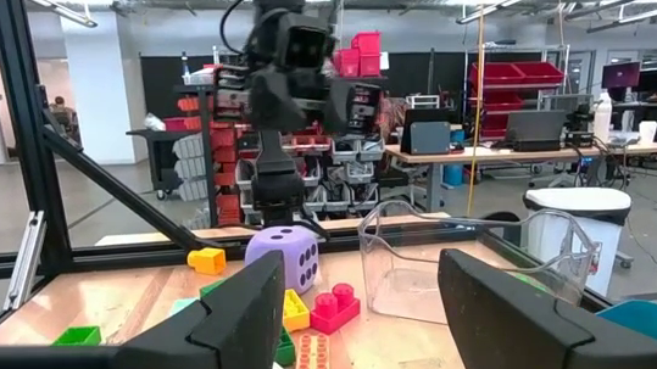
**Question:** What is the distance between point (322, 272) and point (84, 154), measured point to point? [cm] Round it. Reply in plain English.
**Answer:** Straight-line distance, point (322, 272) to point (84, 154): 41 cm.

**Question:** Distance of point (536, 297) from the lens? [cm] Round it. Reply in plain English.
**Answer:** The camera depth at point (536, 297) is 7 cm.

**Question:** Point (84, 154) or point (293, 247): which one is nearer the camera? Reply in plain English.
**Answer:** Weighing point (84, 154) against point (293, 247) for camera distance, the nearer is point (293, 247).

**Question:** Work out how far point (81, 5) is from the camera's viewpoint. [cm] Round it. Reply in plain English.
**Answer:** The camera depth at point (81, 5) is 471 cm.

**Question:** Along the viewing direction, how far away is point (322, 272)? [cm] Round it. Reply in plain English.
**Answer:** The depth of point (322, 272) is 62 cm.

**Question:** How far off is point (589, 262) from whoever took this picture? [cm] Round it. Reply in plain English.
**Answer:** The camera is separated from point (589, 262) by 41 cm.

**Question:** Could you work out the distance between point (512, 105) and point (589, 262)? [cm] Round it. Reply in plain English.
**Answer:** The Euclidean distance from point (512, 105) to point (589, 262) measures 474 cm.

